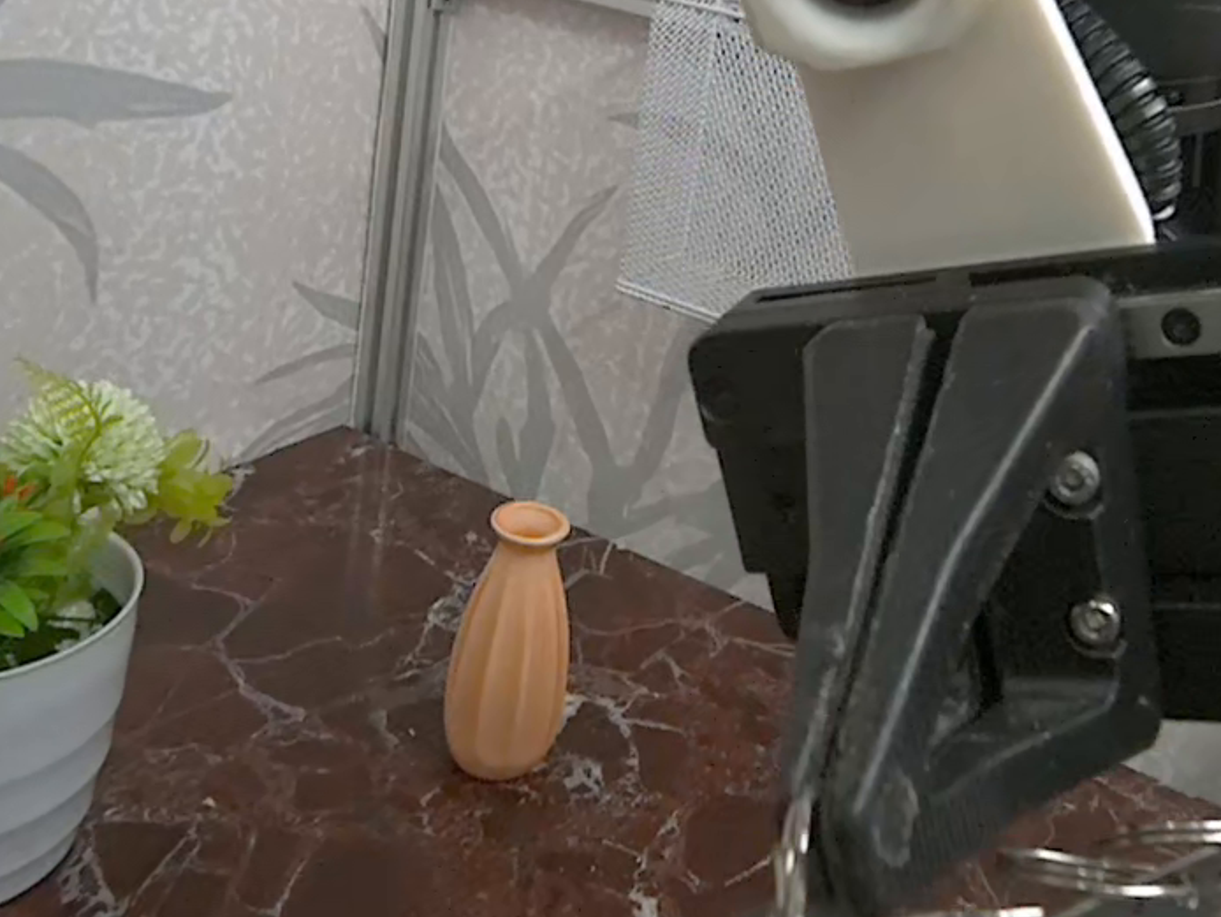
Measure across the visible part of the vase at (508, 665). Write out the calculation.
Real size: about 13.1 cm
Edges: (495, 778), (529, 502)
Apparent size = sqrt((529 - 495)^2 + (778 - 502)^2) = 278 px
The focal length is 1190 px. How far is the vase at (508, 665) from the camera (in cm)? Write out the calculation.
Depth = focal length * real size / apparent size = 1190 * 13.1 / 278 = 56.1 cm
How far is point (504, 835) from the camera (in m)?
0.58
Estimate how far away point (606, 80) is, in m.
0.87
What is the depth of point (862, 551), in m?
0.15
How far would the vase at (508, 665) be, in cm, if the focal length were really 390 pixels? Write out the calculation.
Depth = focal length * real size / apparent size = 390 * 13.1 / 278 = 18.4 cm
